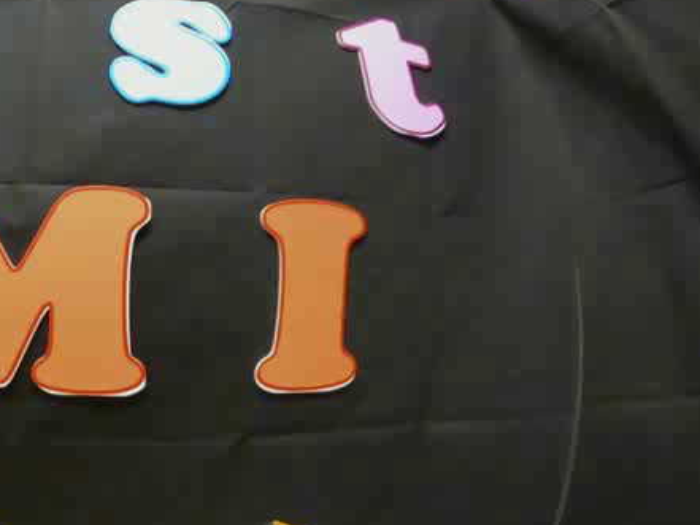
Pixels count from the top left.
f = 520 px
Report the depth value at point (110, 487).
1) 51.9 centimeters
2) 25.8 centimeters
1)

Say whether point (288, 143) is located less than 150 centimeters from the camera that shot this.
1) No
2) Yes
2)

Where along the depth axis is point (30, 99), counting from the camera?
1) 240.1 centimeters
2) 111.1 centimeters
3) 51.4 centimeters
3)

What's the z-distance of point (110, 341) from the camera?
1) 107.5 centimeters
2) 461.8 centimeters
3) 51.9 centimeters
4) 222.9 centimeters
3)

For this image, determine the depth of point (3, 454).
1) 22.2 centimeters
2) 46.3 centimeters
2)

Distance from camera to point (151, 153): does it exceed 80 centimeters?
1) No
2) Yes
1)

